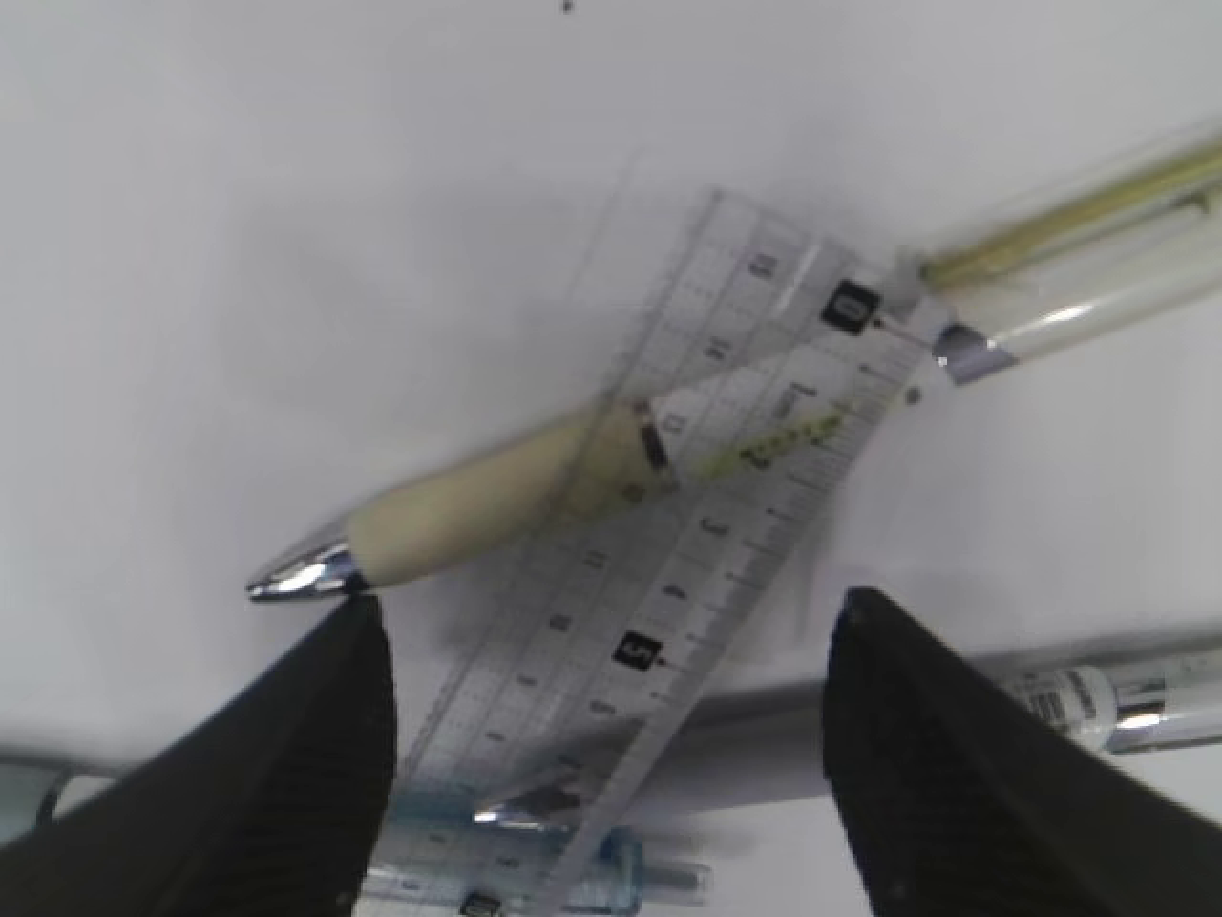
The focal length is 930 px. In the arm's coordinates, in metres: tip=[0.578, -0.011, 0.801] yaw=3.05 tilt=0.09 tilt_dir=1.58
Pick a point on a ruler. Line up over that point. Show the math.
Ruler: at (707, 575)
Going straight down, the gripper lands at: (606, 620)
Gap right in the image ≈ 0.012 m
Gap up in the image ≈ 0.011 m
Image right, in the arm's axes = (cos(yaw), sin(yaw)) = (cos(3.05), sin(3.05)) = (-0.996, 0.091)
Image up, in the arm's axes = (-sin(yaw), cos(yaw)) = (-0.091, -0.996)
Move = gap right × image right + gap up × image up = 0.012 × (-0.996, 0.091) + 0.011 × (-0.091, -0.996) = (-0.013, -0.010) m
Target = tip + move = (0.578, -0.011) + (-0.013, -0.010) = (0.565, -0.021) m
Distance to move = √((-0.013)² + (-0.010)²) = 0.016 m
Lined up before the move (within 0.02 m)? 0.016 < 0.02, so yes
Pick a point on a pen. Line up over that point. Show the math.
Pen: at (518, 501)
Going straight down, the gripper lands at: (606, 620)
Gap right in the image ≈ -0.011 m
Gap up in the image ≈ 0.019 m
Image right, in the arm's axes = (cos(yaw), sin(yaw)) = (cos(3.05), sin(3.05)) = (-0.996, 0.091)
Image up, in the arm's axes = (-sin(yaw), cos(yaw)) = (-0.091, -0.996)
Move = gap right × image right + gap up × image up = -0.011 × (-0.996, 0.091) + 0.019 × (-0.091, -0.996) = (0.009, -0.020) m
Target = tip + move = (0.578, -0.011) + (0.009, -0.020) = (0.587, -0.031) m
Distance to move = √(0.009² + (-0.020)²) = 0.022 m
Lined up before the move (within 0.02 m)? 0.022 ≥ 0.02, so no
